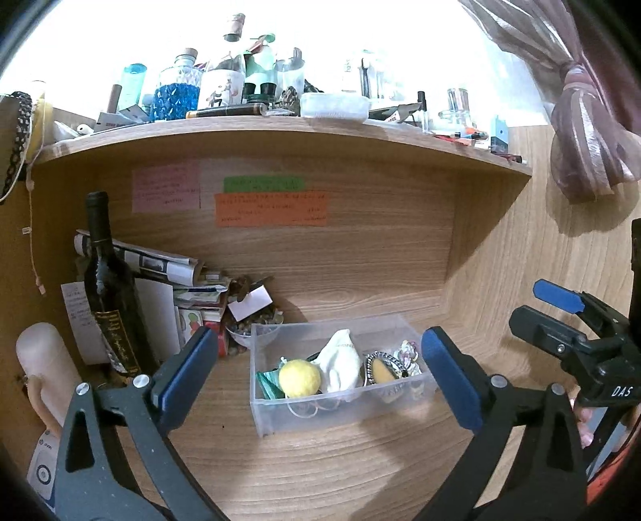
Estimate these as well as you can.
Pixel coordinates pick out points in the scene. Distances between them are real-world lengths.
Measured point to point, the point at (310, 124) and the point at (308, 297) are 34.6 cm apart.
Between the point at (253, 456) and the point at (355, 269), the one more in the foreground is the point at (253, 456).
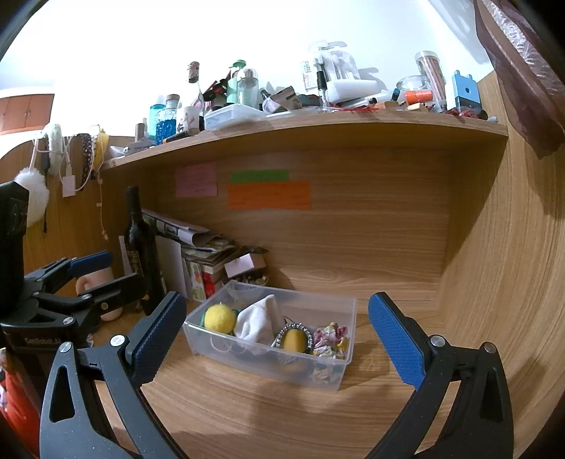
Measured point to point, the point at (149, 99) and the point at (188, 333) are 70.9 cm apart.
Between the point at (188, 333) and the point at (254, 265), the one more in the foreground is the point at (188, 333).
